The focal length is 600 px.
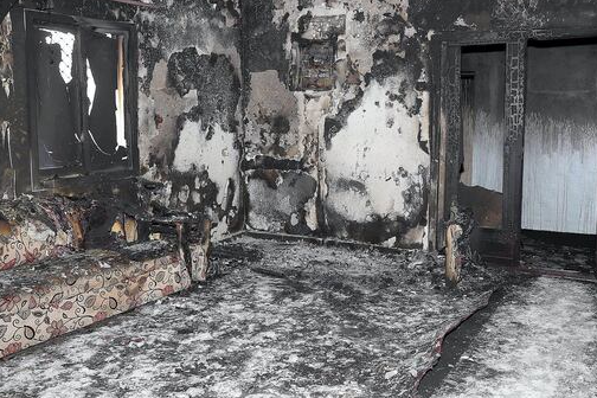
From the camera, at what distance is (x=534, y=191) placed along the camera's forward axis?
8166 mm

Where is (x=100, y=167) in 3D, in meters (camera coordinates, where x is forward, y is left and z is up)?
(5.85, 1.87, 0.30)

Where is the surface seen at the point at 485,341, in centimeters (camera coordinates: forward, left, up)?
(431, -134, -102)

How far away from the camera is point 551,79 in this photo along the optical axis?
799 centimetres

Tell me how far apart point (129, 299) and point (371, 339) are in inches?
76.6

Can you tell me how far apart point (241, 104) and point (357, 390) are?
15.9 feet

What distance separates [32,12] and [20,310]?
2.51 metres

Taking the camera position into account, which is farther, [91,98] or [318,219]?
[318,219]

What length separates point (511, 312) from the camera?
4.92 metres

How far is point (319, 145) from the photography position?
7.21m

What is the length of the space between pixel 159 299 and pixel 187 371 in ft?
4.69

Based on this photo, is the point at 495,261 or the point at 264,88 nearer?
the point at 495,261

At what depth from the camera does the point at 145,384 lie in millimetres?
3714

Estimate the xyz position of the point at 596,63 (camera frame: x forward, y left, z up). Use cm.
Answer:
(773, -396, 180)

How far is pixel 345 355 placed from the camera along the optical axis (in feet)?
13.4

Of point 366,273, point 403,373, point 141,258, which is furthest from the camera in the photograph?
point 366,273

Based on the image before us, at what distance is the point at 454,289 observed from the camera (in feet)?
18.2

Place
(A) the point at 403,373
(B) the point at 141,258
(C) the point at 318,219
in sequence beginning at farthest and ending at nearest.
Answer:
(C) the point at 318,219, (B) the point at 141,258, (A) the point at 403,373

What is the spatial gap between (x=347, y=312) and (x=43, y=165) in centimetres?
289

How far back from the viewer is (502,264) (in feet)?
20.6

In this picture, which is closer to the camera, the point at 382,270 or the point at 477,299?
the point at 477,299

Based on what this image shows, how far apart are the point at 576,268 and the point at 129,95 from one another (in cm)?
487

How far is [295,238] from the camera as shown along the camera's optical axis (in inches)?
296
